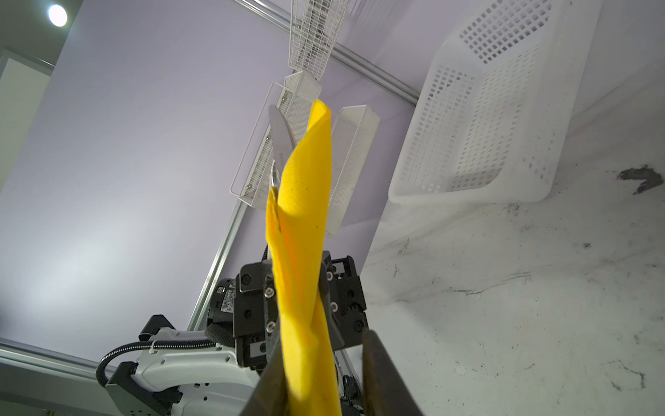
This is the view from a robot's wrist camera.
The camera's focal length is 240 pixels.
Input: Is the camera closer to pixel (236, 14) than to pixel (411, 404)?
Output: No.
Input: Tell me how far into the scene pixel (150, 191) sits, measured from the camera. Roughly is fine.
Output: 0.64 m.
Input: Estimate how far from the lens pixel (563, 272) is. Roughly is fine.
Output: 0.27 m.
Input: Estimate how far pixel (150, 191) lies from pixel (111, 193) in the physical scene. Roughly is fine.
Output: 0.09 m.
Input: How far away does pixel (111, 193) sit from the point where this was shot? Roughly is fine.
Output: 0.62 m.
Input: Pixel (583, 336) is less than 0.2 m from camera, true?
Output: No.
